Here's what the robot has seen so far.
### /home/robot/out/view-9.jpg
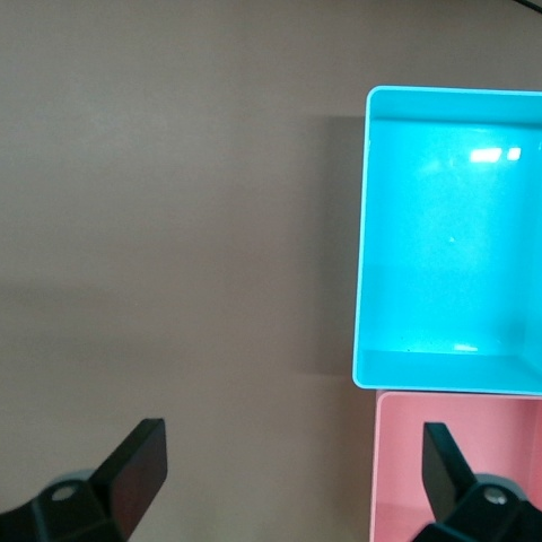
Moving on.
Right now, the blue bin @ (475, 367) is 43.4 cm from the gripper tips.
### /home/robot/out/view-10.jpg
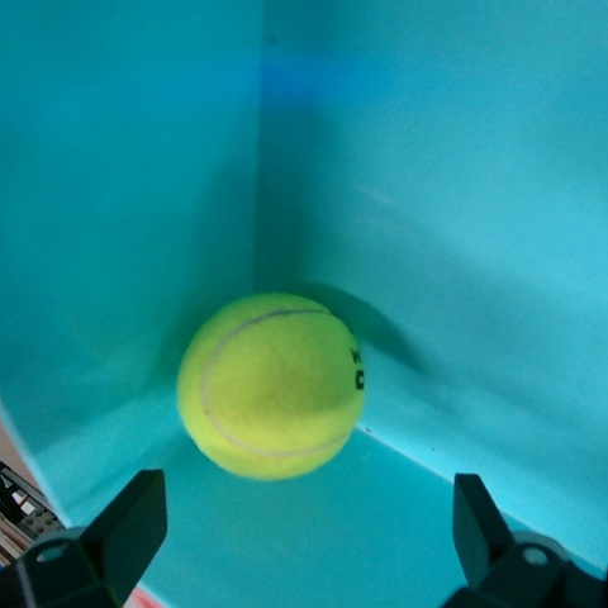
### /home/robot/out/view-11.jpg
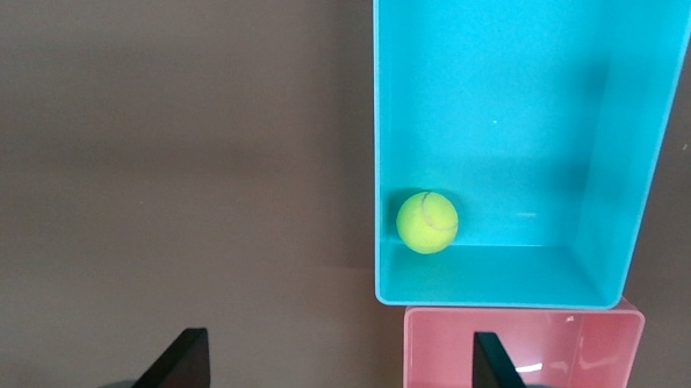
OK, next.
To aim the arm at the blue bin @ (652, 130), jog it 25.0 cm right and 7.5 cm up.
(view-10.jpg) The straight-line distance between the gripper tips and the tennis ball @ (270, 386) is 3.8 cm.
